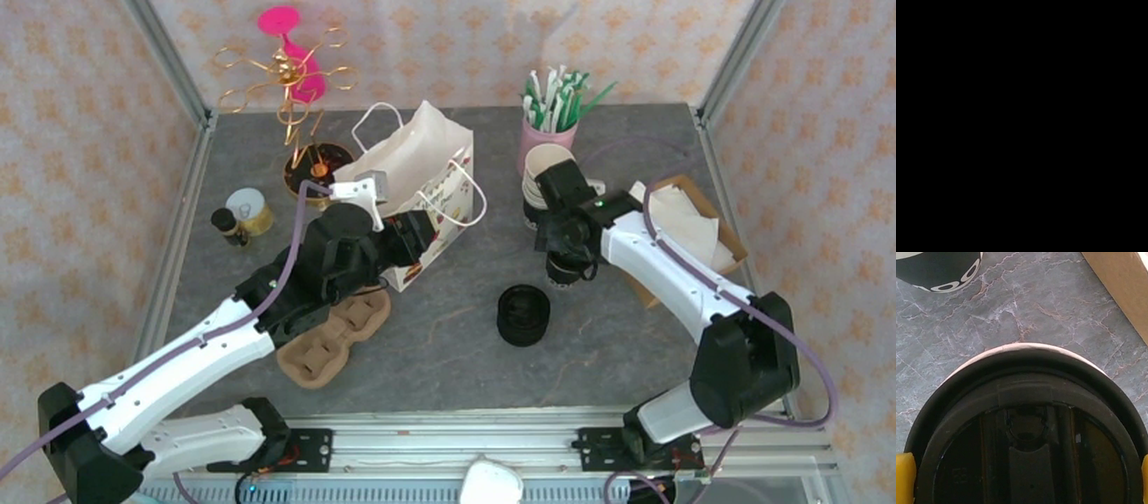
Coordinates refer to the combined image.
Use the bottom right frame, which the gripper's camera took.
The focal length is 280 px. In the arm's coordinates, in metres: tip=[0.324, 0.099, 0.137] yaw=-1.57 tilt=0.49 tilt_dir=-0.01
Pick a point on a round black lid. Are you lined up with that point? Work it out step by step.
Round black lid: at (1029, 409)
Going straight down, the gripper lands at: (1029, 468)
Gap right in the picture ≈ 0.000 m
Gap up in the picture ≈ 0.020 m
Picture right, in the arm's axes = (cos(yaw), sin(yaw)) = (cos(-1.57), sin(-1.57)) = (0.001, -1.000)
Picture up, in the arm's axes = (-sin(yaw), cos(yaw)) = (1.000, 0.001)
Move = gap right × picture right + gap up × picture up = 0.000 × (0.001, -1.000) + 0.020 × (1.000, 0.001) = (0.020, 0.000) m
New position = tip + move = (0.324, 0.099) + (0.020, 0.000) = (0.344, 0.099) m
Distance to move = √(0.020² + 0.000²) = 0.02000 m
Lined up (within 0.02 m)? 0.02000 ≥ 0.02, so no
